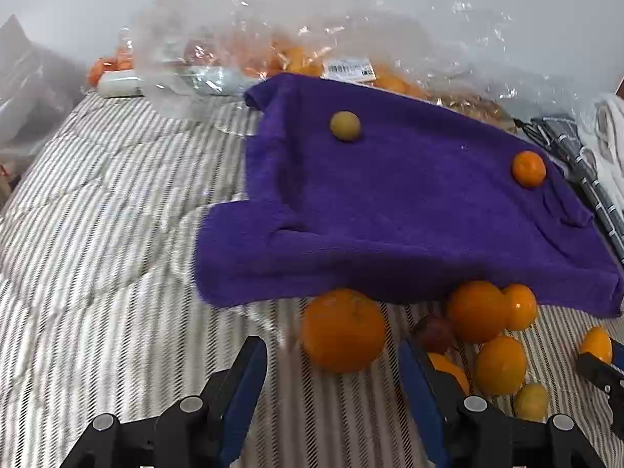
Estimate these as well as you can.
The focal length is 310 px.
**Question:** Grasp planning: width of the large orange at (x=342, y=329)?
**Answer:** Maybe 0.040m.

